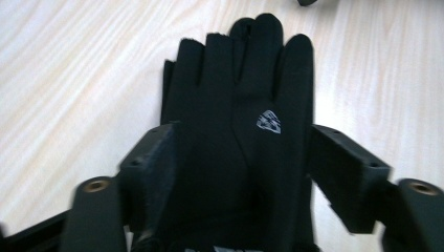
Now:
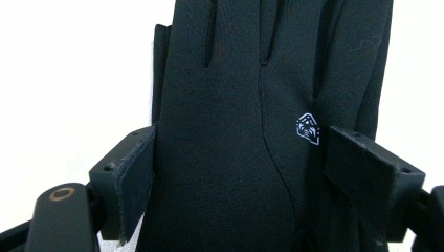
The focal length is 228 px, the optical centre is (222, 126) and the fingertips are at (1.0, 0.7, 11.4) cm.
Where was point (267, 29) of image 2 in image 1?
[237, 63]
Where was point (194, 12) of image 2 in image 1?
[190, 53]
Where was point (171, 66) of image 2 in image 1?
[172, 85]
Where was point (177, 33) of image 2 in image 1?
[179, 64]
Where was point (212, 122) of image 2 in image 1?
[198, 119]
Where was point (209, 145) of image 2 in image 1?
[196, 134]
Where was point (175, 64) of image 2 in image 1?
[176, 83]
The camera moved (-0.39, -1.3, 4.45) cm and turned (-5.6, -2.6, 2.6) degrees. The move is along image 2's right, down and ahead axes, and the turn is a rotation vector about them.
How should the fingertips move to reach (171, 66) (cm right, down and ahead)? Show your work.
Same point in image 1: (172, 85)
Lens distortion: small
Without the rotation = (172, 85) rotated by (5.6, 2.6, -2.6) degrees = (179, 64)
Disparity in x = 179 - 171 = 8 px, too small to triangulate
Depth: about 10.7 cm
Right of the camera = (x - centre x) * depth / focal length = (171 - 222) * 10.7 / 228 = -2.4 cm
Down from the camera = (y - centre y) * depth / focal length = (66 - 126) * 10.7 / 228 = -2.8 cm
From the fingertips = (right, down, depth) - fingertips = (-2.4, -2.8, 10.7) - (1.0, 0.7, 11.4) = (-3.4, -3.5, -0.7) cm
Would closing now pinch that exact spot? no
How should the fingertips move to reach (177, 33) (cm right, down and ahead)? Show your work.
Same point in image 1: (179, 64)
Lens distortion: small
Without the rotation = (179, 64) rotated by (5.6, 2.6, -2.6) degrees = (185, 42)
Disparity in y = 42 - 33 = 9 px, too small to triangulate
Depth: about 11.2 cm
Right of the camera = (x - centre x) * depth / focal length = (177 - 222) * 11.2 / 228 = -2.2 cm
Down from the camera = (y - centre y) * depth / focal length = (33 - 126) * 11.2 / 228 = -4.6 cm
From the fingertips = (right, down, depth) - fingertips = (-2.2, -4.6, 11.2) - (1.0, 0.7, 11.4) = (-3.2, -5.3, -0.2) cm
Would closing now pinch that exact spot? no
